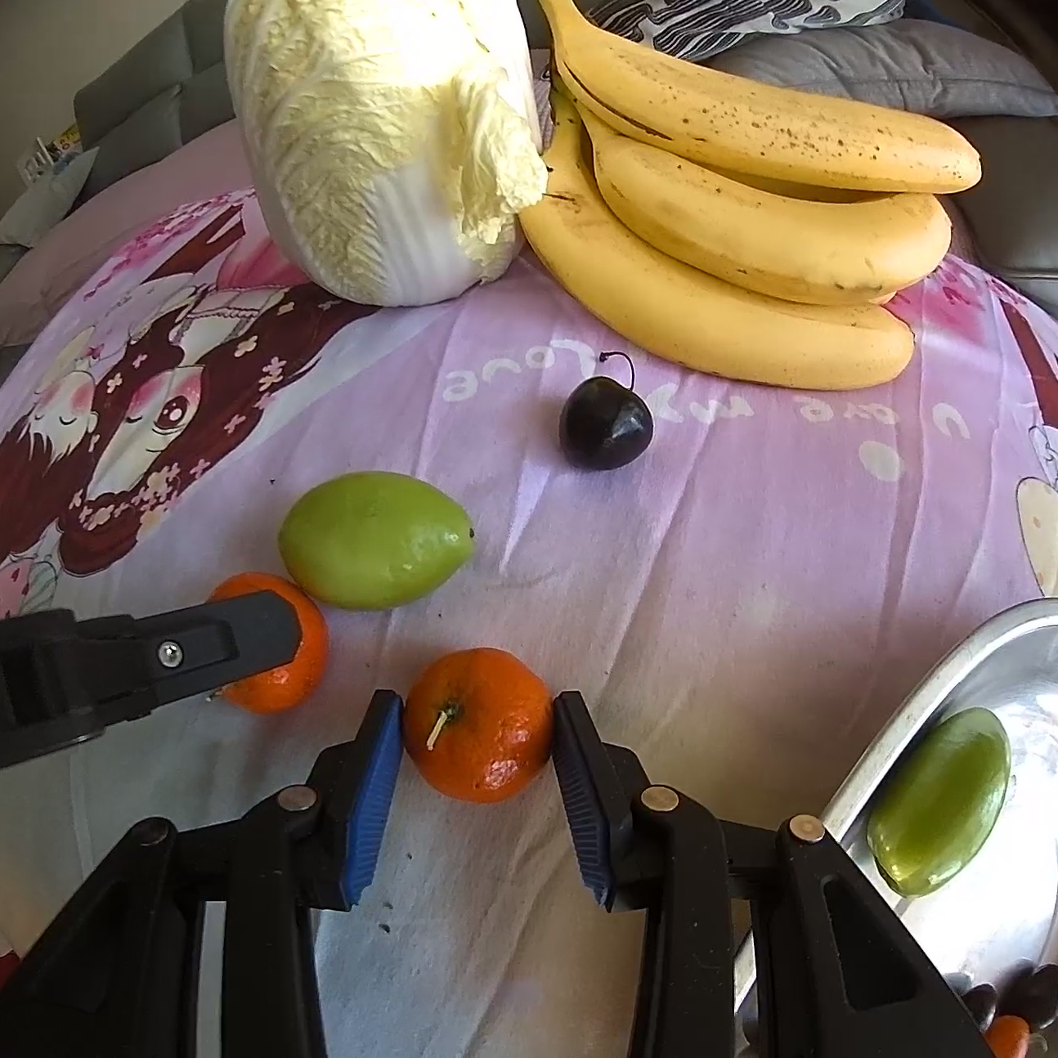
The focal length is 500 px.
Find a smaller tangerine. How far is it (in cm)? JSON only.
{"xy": [477, 722], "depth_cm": 10.7}
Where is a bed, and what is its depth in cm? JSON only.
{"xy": [748, 567], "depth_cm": 12.7}
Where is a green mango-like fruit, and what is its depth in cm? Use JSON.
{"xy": [376, 538], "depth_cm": 12.4}
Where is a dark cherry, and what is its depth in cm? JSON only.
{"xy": [604, 423], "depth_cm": 13.7}
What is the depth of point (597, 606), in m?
0.135
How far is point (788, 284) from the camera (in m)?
0.120
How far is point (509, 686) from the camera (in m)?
0.112
